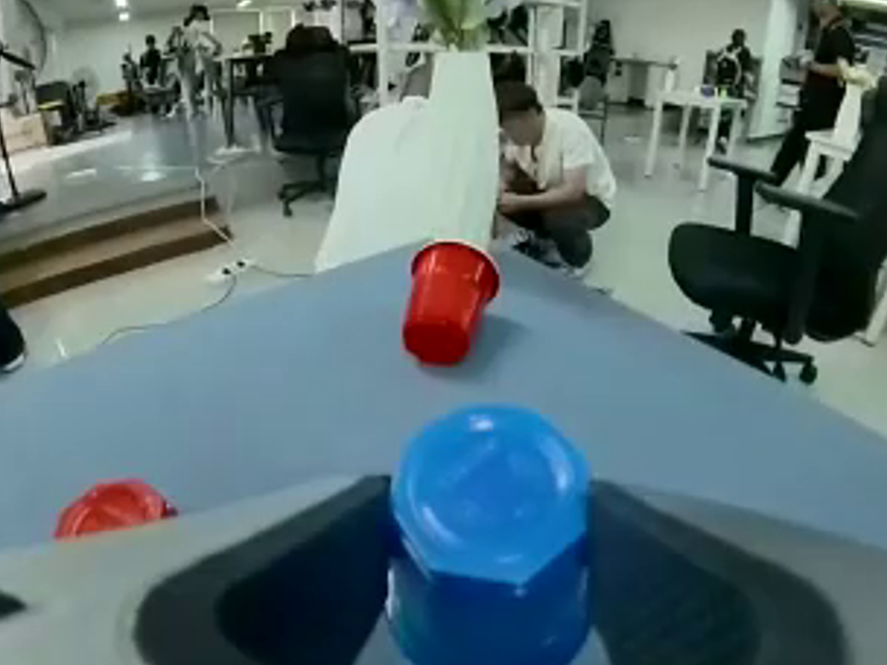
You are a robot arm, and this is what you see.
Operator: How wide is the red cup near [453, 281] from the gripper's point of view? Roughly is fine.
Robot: About 53 mm across.
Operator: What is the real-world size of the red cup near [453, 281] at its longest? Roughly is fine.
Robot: Probably 92 mm.
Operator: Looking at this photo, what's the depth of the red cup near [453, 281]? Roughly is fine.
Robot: 325 mm.
